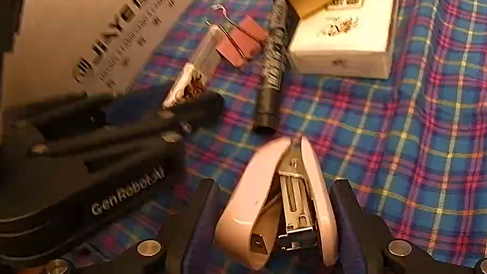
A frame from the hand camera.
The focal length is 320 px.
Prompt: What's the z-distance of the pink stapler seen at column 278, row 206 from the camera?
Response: Around 111 mm.

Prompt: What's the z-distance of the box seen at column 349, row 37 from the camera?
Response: Around 153 mm.

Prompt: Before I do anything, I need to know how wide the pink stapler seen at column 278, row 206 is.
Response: Around 35 mm.

